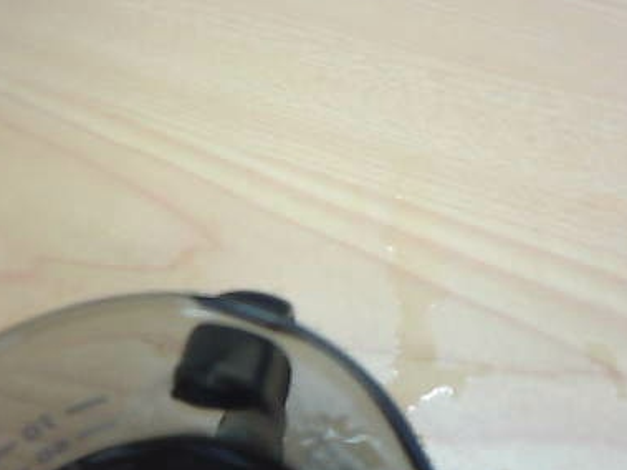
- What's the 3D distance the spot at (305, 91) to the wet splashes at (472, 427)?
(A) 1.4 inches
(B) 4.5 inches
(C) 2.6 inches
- B
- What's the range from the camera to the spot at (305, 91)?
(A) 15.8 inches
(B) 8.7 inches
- B
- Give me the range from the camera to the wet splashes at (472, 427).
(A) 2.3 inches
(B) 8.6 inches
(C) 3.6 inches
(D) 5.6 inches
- D
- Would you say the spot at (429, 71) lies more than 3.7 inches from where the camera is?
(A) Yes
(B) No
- A
